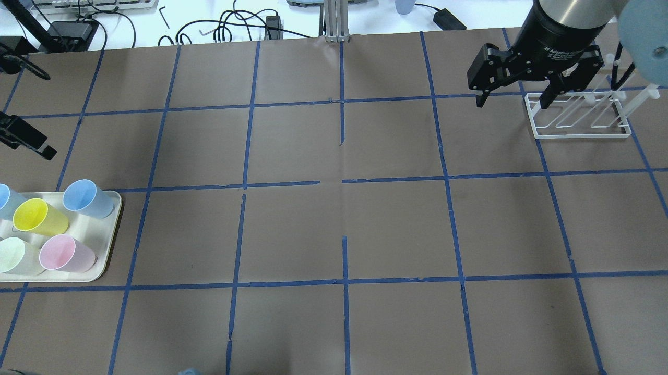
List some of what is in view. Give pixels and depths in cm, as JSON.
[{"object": "cream plastic cup", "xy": [18, 256], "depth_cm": 77.3}, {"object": "pink plastic cup", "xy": [63, 252], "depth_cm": 80.6}, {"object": "blue cup on desk", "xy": [403, 7], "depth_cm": 117.6}, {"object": "black allen key", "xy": [162, 8], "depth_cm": 129.0}, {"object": "black desk power brick", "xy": [442, 17], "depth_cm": 115.9}]
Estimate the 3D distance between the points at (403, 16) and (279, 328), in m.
1.027
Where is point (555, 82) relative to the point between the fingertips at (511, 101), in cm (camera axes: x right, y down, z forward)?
2.1, -0.8, -7.2
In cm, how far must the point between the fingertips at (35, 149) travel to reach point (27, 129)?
10.4
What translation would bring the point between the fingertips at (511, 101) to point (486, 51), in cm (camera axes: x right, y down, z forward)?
-7.2, -4.2, -8.6
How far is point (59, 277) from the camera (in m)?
0.817
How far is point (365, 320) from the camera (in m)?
0.750
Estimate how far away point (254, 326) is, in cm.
75.7
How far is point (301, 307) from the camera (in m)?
0.770
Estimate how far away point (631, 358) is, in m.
0.698
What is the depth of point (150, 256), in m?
0.831
